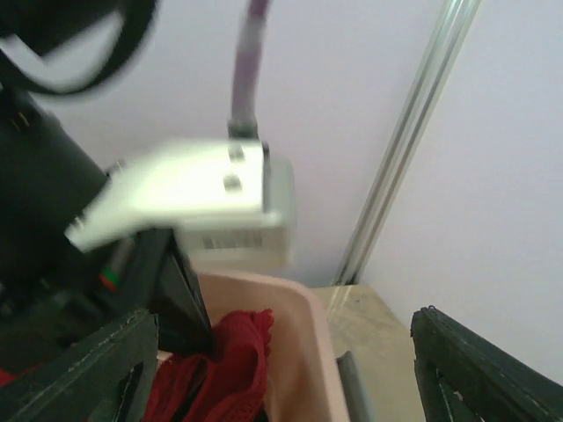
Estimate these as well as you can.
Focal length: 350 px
### Check whether the pink bin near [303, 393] sits less than 35 cm away from the jaw tips. Return a boolean.
true

